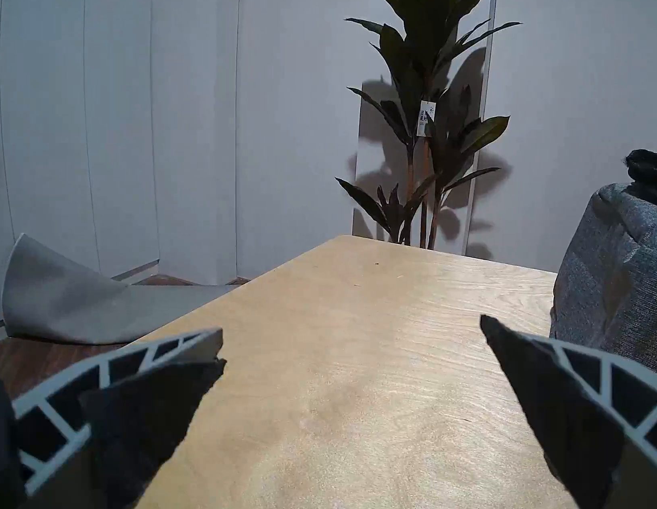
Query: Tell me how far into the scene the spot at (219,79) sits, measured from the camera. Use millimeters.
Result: 1928 millimeters.
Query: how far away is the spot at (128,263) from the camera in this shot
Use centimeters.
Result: 219.0 centimeters.
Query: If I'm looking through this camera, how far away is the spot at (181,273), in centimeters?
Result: 238.0 centimeters.
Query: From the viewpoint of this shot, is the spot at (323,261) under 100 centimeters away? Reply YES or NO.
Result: YES.
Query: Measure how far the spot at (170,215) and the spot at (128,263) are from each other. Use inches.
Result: 13.9 inches.
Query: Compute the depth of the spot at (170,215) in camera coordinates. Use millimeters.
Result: 2256 millimeters.
